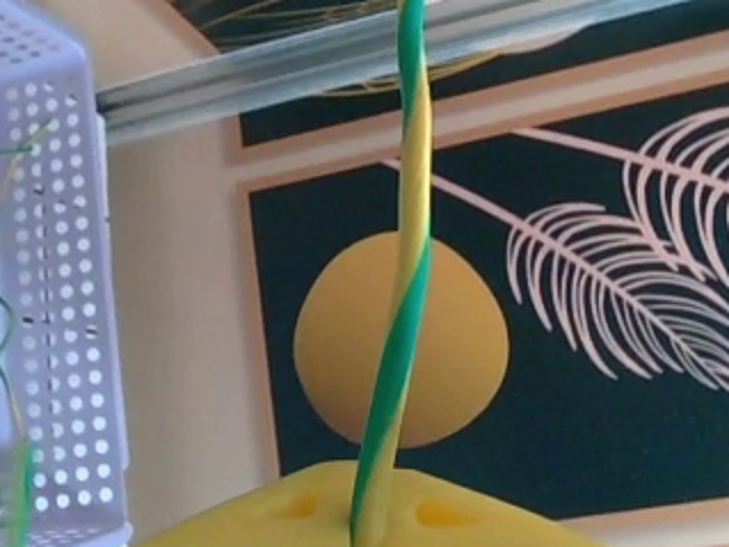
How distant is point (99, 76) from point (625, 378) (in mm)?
519

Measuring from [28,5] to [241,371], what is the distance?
0.360m

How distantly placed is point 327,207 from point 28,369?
29.5 cm

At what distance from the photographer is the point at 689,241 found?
0.702 metres

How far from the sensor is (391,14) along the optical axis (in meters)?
0.764

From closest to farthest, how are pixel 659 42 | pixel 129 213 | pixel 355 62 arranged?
1. pixel 659 42
2. pixel 355 62
3. pixel 129 213

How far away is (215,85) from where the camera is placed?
814mm

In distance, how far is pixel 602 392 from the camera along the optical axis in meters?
0.705

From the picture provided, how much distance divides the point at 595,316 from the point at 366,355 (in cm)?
18.8

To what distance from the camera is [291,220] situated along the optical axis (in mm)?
800

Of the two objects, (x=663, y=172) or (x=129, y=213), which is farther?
(x=129, y=213)

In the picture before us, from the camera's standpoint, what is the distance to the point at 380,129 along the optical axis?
78.9 centimetres

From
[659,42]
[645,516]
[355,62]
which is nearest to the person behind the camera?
[645,516]

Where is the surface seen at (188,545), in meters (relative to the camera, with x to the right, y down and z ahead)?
(-0.015, 0.022, 0.077)

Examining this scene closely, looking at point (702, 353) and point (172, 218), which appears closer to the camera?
point (702, 353)

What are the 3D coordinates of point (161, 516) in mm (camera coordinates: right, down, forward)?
(-173, 204, 788)

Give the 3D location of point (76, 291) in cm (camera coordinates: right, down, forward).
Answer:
(-19.1, 1.1, 60.0)

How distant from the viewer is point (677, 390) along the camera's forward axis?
0.690m

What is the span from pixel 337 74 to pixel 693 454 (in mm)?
423

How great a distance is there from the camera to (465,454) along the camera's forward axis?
0.729 m

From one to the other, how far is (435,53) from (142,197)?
30.2 centimetres

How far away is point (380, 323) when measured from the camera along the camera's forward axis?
2.506 feet
